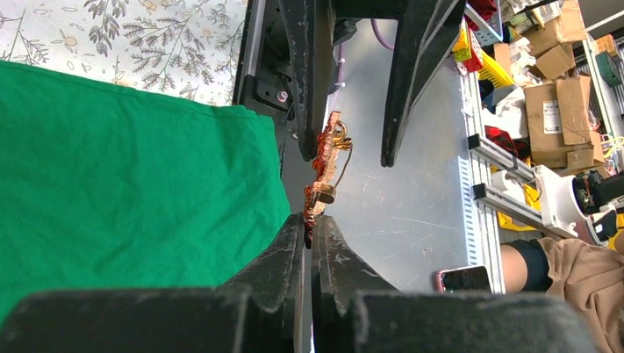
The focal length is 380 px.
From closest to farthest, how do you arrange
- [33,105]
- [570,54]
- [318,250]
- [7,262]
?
[318,250]
[7,262]
[33,105]
[570,54]

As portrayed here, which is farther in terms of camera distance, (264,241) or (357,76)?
(357,76)

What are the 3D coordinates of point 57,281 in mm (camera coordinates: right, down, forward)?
(-201, 83, 299)

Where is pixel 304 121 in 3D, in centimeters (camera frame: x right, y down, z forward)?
(-0.2, -2.0, 13.6)

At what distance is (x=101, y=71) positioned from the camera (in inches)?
14.47

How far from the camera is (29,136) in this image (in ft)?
1.031

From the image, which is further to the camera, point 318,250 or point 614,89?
point 614,89

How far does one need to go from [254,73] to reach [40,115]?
0.769 ft

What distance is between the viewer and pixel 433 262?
0.606m

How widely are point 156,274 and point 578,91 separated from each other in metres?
1.474

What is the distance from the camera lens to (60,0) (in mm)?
362

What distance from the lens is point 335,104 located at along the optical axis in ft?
1.838

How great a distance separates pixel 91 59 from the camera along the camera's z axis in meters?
0.365

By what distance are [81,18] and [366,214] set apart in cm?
40.6

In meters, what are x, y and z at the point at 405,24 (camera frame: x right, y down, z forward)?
(0.030, -0.049, 0.121)

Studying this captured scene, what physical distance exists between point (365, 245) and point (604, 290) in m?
0.776

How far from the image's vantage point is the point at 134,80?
0.385m

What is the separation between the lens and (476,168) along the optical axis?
781mm

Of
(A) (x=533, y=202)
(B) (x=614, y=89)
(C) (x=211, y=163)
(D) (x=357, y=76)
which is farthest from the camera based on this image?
(B) (x=614, y=89)

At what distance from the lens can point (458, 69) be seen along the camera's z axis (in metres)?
0.854

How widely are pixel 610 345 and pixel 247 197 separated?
0.970 meters

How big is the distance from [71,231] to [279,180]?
21.4 cm

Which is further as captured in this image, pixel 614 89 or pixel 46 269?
pixel 614 89
